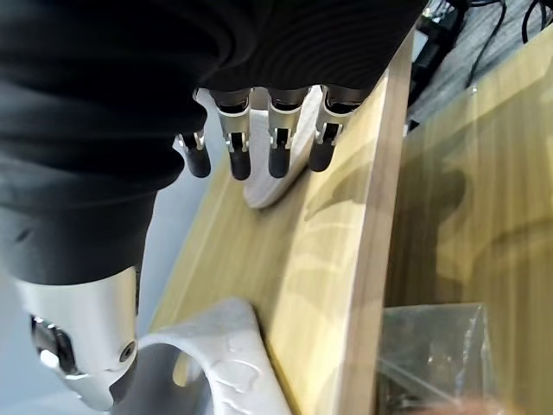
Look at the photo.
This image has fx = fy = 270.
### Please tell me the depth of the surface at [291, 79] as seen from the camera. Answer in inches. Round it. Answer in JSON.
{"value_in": 3}

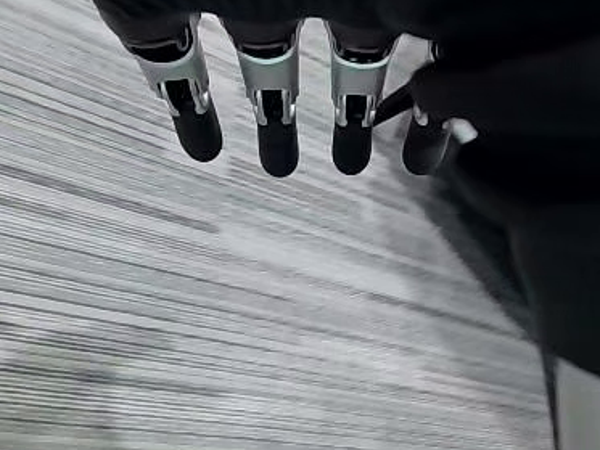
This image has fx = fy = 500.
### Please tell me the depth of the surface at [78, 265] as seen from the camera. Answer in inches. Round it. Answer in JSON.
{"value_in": 17}

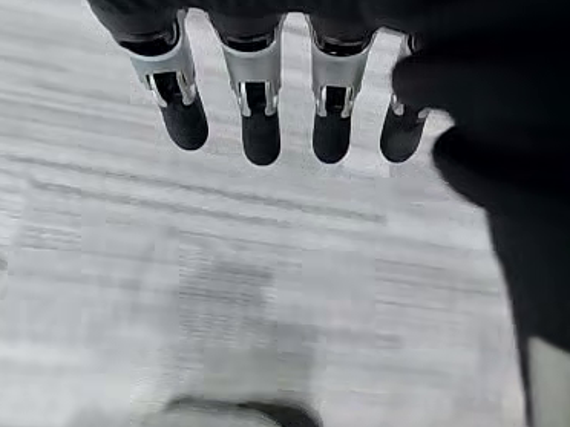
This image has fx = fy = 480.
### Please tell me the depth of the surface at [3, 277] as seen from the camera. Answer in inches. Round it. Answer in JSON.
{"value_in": 22}

